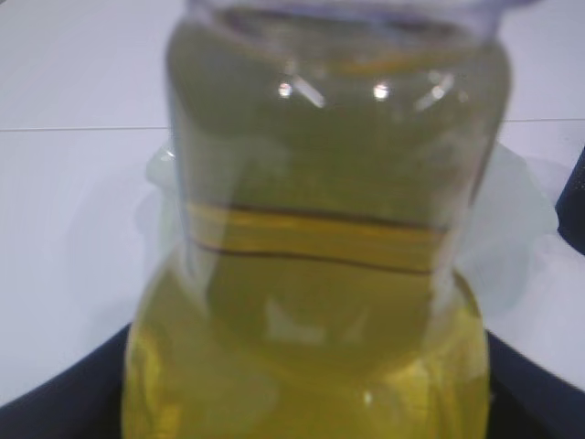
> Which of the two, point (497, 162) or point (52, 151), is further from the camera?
Point (52, 151).
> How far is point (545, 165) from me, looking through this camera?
Approx. 365 mm.
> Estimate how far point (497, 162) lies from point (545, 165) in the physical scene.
Approx. 121 mm.
